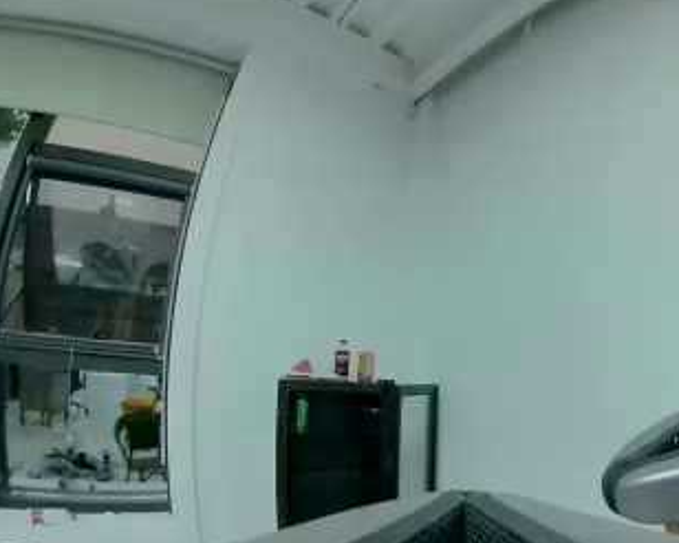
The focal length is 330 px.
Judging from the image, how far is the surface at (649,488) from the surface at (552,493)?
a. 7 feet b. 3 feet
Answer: b
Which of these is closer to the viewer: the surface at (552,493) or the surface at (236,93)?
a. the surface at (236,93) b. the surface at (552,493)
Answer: b
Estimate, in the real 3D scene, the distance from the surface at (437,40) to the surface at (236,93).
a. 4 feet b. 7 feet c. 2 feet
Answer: a
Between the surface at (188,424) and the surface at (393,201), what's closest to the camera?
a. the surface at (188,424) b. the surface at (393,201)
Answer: a
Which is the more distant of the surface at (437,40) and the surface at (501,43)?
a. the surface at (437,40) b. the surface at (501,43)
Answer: a
